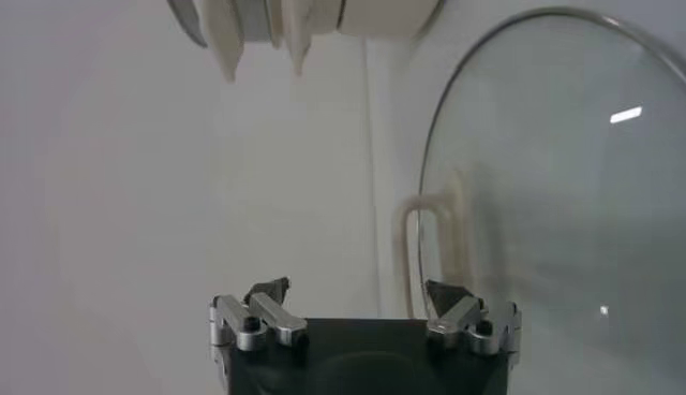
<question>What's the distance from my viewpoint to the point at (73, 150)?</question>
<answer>59.2 cm</answer>
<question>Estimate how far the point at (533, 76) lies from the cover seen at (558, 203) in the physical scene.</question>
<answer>7.4 cm</answer>
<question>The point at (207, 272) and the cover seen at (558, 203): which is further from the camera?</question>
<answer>the point at (207, 272)</answer>
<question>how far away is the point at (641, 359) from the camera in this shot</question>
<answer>15.4 cm</answer>
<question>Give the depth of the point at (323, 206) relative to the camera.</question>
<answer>60.4 cm</answer>
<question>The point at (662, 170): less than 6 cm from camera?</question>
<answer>nope</answer>
